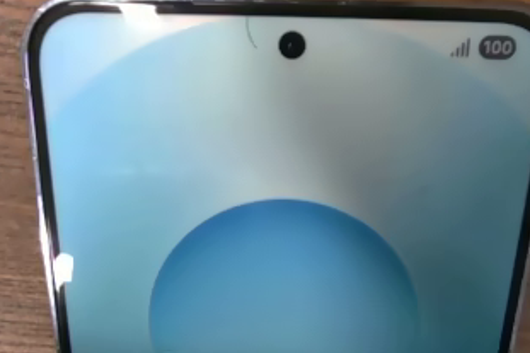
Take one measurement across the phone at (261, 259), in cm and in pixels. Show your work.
Real size ≈ 7.0 cm
Endpoints: (43, 259), (527, 259)
Size in pixels = 527 - 43 = 484 px
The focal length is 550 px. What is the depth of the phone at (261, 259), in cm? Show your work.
Depth = focal length · real size / size in pixels = 550 · 7.0 / 484 = 8.0 cm
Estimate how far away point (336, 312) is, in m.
0.081
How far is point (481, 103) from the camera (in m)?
0.073
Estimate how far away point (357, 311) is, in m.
0.081
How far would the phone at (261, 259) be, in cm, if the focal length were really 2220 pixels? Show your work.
Depth = focal length · real size / size in pixels = 2220 · 7.0 / 484 = 32.1 cm
